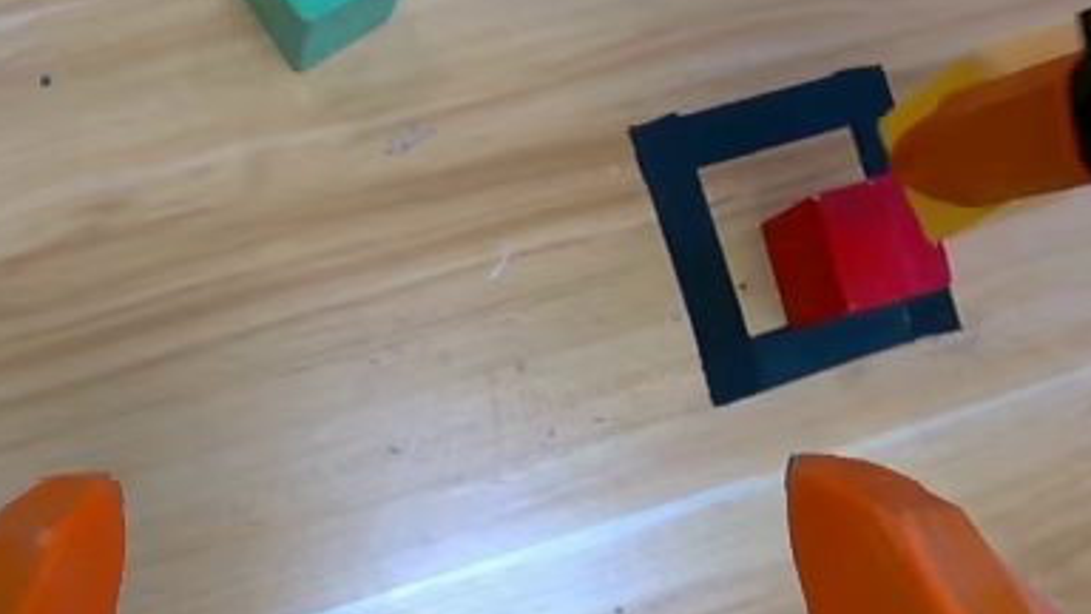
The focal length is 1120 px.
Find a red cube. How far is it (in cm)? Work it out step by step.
Location: (850, 251)
Endpoints: (839, 188), (872, 309)
Apparent span = √((872 − 839)² + (309 − 188)²) = 125 px
Physical span ≈ 4.0 cm
Depth = focal length × physical span ÷ apparent span = 1120 × 4.0 ÷ 125 = 35.8 cm
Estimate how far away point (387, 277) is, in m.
0.379
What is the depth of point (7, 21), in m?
0.366
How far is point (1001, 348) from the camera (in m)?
0.409
